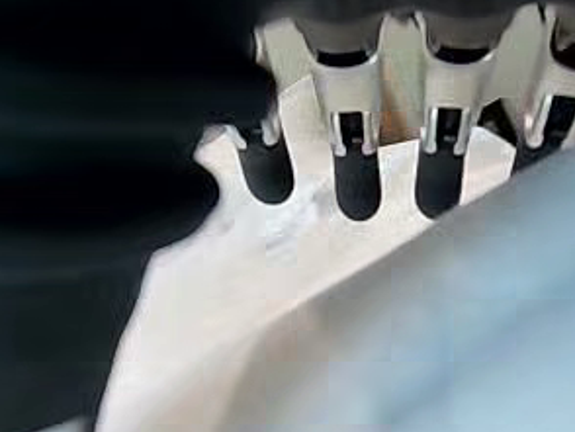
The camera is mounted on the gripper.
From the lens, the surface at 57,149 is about 6.0cm away.
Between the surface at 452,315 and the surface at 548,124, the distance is 7.9cm.
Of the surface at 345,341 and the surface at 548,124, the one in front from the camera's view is the surface at 345,341.
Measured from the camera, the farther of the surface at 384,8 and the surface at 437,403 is the surface at 437,403.
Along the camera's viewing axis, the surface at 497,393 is 11.7cm out.
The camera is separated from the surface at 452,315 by 13.4cm.
